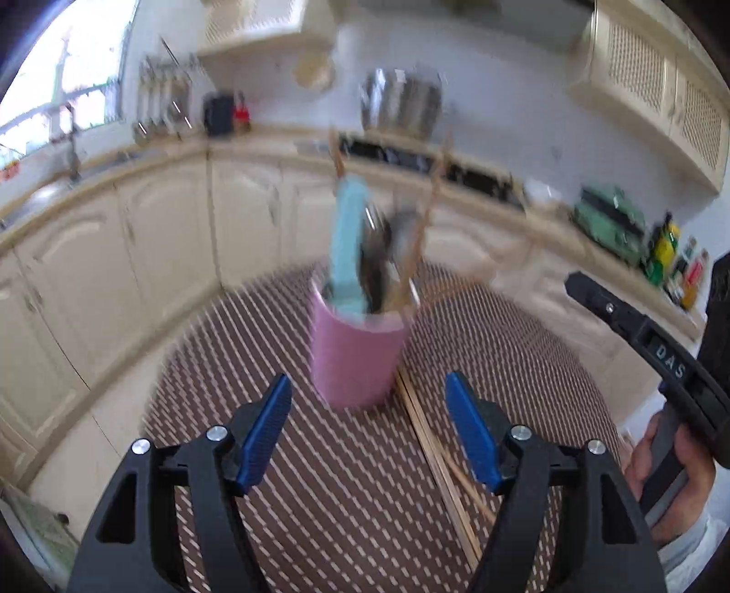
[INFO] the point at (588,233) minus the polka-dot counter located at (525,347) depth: 323 mm
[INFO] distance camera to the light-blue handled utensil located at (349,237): 224 mm
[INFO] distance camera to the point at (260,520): 152 mm
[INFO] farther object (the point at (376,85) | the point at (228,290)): the point at (228,290)
